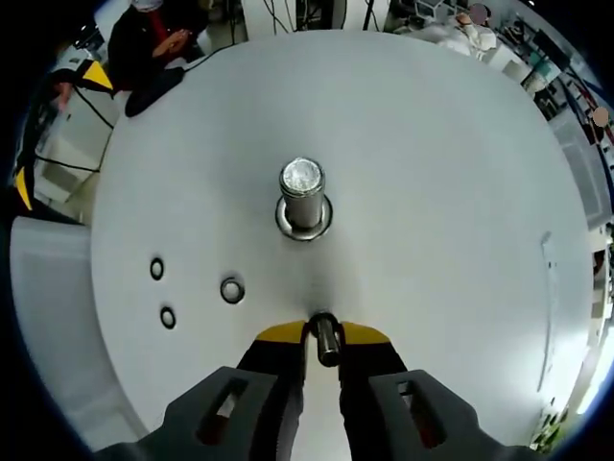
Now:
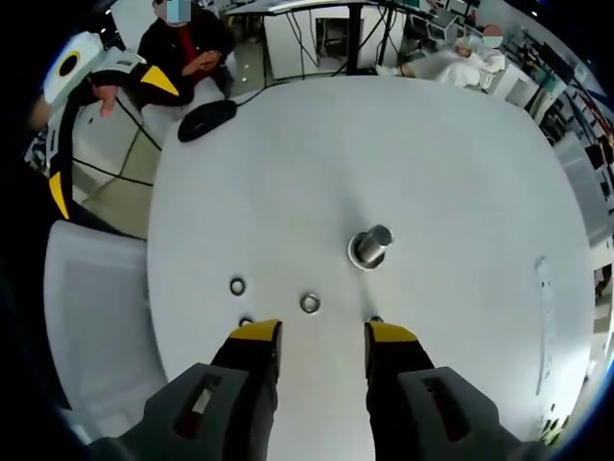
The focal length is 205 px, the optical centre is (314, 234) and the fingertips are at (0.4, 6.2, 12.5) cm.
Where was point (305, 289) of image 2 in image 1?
[227, 272]
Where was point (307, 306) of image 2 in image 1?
[227, 294]
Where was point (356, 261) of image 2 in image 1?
[290, 231]
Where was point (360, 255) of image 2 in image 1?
[292, 220]
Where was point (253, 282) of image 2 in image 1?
[172, 264]
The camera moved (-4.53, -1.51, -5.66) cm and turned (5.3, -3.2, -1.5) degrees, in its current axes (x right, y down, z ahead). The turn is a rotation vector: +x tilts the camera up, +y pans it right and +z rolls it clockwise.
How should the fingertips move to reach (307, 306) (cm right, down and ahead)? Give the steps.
Match in image 1: (227, 294)
Lens distortion: too large to triangulate
Depth ~ 18.4 cm
Right of the camera ~ -0.6 cm
Down from the camera ~ 6.8 cm
From the fingertips = (right, down, depth) - fingertips = (-0.6, 6.8, 18.4) - (0.4, 6.2, 12.5) = (-1.0, 0.6, 5.9) cm
Between the fingers? no
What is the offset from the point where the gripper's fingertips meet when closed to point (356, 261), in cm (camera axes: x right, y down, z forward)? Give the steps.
Match in image 1: (290, 231)
Lens distortion: small
With the camera's turn undone = (290, 231) rotated by (-5.3, 3.2, 1.5) degrees = (301, 249)
Disparity in x = 301 - 356 = -55 px
Pixels from centre = 301 - 314 = -13 px
Depth = (focal length * move right - pixels from centre * move ahead) / disparity = (205 * (-4.53) - (-13) * (-5.66)) / (-55) = (-928.65 - 73.58) / (-55) = -1002.23 / (-55) = 18.2 cm
Right of the camera ~ 3.9 cm
Down from the camera ~ 2.5 cm
From the fingertips = (right, down, depth) - fingertips = (3.9, 2.5, 18.2) - (0.4, 6.2, 12.5) = (3.5, -3.7, 5.7) cm
Between the fingers? no
